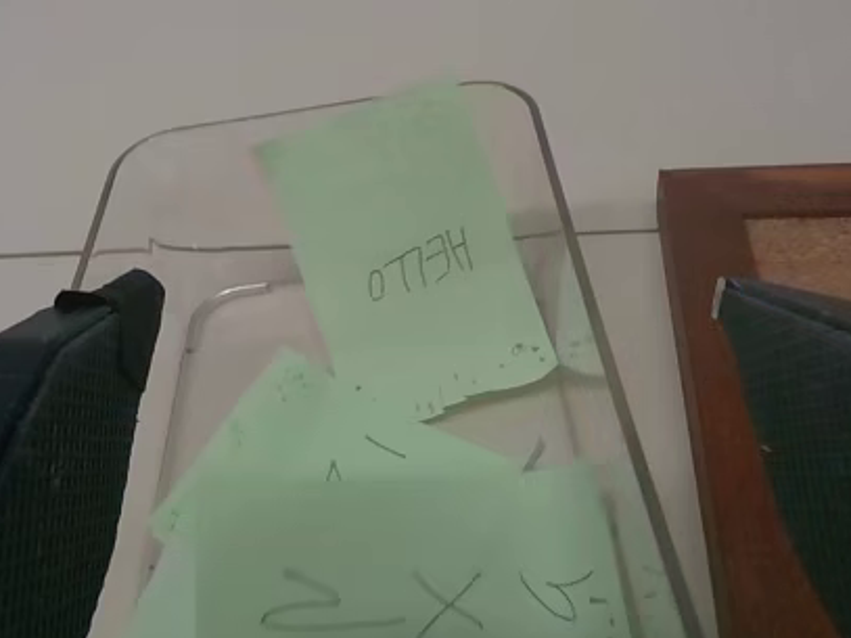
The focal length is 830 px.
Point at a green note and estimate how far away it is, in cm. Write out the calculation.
Location: (410, 252)
Endpoints: (358, 109), (459, 400)
Apparent span = √((459 - 358)² + (400 - 109)²) = 308 px
True span ≈ 7.5 cm
Depth = focal length · true span / apparent span = 830 · 7.5 / 308 = 20.2 cm
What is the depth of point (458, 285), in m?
0.206
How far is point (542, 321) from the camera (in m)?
0.204
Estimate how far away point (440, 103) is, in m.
0.203
